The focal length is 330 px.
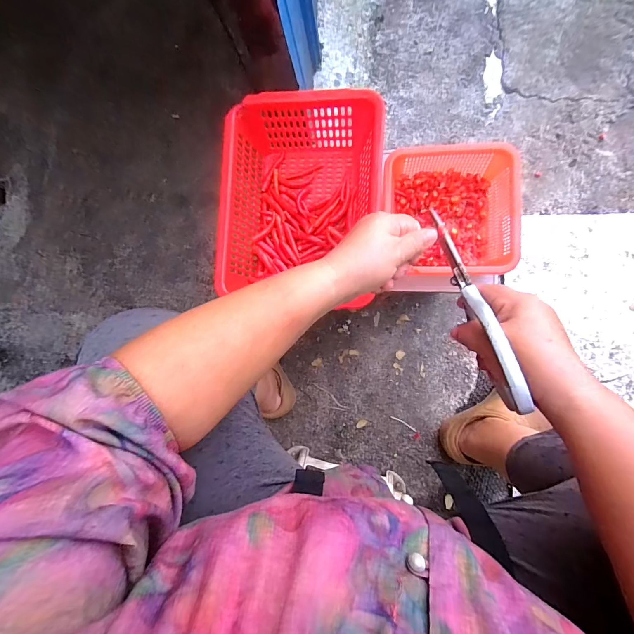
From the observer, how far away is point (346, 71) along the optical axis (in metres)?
0.72

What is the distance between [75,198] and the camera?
0.82 m

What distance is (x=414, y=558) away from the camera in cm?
20.1

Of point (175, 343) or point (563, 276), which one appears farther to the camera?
point (563, 276)

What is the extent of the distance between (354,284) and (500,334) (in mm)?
119

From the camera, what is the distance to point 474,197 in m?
0.49

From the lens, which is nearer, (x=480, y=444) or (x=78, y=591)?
(x=78, y=591)

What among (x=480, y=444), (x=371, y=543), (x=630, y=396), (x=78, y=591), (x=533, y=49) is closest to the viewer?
(x=78, y=591)

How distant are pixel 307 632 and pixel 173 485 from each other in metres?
0.13

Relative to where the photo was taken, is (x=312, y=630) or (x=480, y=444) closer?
(x=312, y=630)

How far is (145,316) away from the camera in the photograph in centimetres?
32.2

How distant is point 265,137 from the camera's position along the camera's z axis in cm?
50.4

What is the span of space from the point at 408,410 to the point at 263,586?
1.898ft

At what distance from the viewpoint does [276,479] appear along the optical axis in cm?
37.7

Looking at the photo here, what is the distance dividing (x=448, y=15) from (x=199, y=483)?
103.4 centimetres

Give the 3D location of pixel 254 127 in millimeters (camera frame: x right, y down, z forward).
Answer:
(-93, -279, 486)

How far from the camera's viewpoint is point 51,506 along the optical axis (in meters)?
0.15

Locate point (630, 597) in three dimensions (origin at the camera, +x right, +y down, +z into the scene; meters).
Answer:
(0.212, 0.189, 0.222)

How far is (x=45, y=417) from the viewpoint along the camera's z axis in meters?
0.19

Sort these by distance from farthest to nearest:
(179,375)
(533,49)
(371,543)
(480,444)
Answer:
(533,49) > (480,444) > (179,375) > (371,543)

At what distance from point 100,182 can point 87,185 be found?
0.03m

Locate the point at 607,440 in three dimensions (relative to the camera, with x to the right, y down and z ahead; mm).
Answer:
(190, 80, 215)

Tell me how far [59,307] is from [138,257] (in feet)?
0.81
